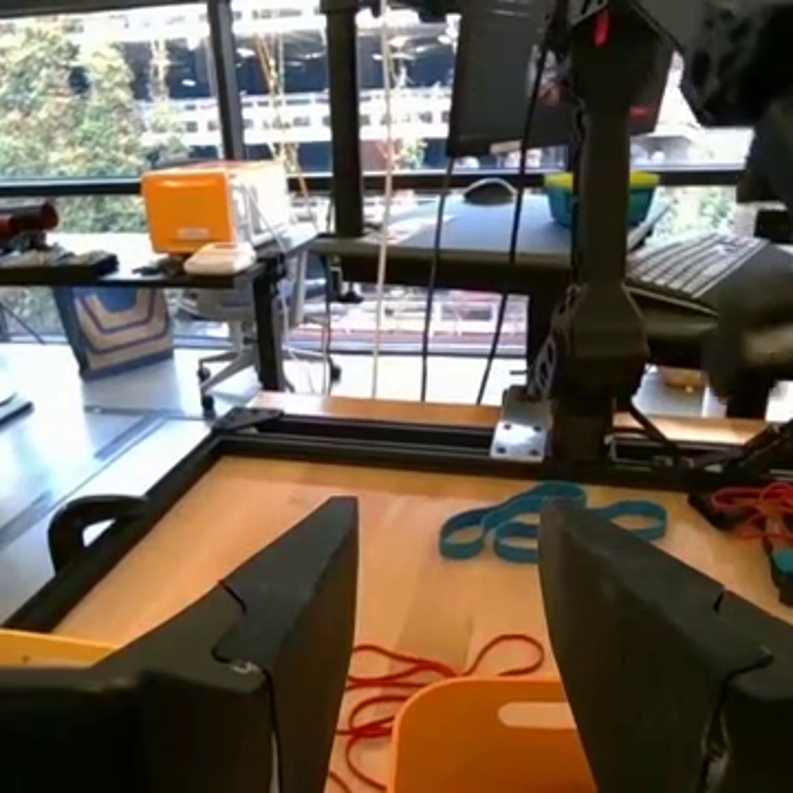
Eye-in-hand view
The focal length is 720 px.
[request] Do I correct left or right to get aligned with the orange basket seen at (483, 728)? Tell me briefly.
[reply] Right!
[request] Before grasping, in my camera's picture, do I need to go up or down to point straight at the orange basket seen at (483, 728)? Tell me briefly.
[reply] The gripper should go down.
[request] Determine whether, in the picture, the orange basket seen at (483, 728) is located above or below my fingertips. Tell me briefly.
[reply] In the picture, the orange basket seen at (483, 728) is below the fingertips.
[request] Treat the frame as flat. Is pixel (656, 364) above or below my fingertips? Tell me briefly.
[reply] Pixel (656, 364) appears above the fingertips in the frame.
